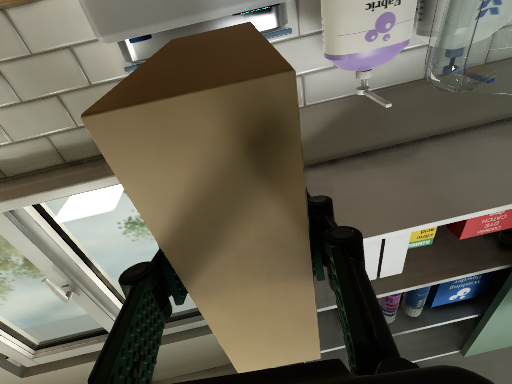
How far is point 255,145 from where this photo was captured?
0.262 feet

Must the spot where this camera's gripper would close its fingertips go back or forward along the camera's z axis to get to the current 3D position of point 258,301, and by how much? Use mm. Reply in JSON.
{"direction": "back", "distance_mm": 38}

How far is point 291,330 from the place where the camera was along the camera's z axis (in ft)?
0.502

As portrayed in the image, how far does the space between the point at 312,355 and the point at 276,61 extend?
0.181 metres

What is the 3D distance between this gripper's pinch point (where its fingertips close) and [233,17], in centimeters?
22.8

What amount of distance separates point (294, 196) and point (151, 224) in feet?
0.171

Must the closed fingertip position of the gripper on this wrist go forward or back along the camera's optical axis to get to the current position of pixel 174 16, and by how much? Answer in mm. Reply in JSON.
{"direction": "forward", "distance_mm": 66}

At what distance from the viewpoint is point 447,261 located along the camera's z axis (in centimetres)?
70.7

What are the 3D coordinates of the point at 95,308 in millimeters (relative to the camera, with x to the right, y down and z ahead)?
(-634, 460, 1041)

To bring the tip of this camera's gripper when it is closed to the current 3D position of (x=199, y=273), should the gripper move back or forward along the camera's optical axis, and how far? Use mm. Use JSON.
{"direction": "back", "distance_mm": 55}

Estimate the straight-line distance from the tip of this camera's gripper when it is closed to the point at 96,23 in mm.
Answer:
223

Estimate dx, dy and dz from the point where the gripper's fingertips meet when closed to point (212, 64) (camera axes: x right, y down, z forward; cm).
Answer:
(-0.9, -6.3, -7.9)

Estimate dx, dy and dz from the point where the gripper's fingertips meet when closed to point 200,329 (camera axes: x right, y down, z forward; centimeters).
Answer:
(-25.8, 63.5, 108.5)

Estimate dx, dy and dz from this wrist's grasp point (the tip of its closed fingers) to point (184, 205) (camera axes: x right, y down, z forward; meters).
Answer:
(-0.019, -0.015, -0.078)

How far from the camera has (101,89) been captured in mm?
568

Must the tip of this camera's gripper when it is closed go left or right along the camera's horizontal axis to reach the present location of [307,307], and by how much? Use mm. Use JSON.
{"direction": "right", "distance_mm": 33}

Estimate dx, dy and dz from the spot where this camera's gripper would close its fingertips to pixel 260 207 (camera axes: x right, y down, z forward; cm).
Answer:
(0.7, -1.4, -7.4)

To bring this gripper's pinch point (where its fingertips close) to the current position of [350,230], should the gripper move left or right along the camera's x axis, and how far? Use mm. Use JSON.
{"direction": "right", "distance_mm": 45}

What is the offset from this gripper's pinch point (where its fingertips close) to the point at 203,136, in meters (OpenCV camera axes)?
(-0.009, -0.036, -0.093)

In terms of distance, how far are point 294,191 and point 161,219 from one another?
4.8 centimetres
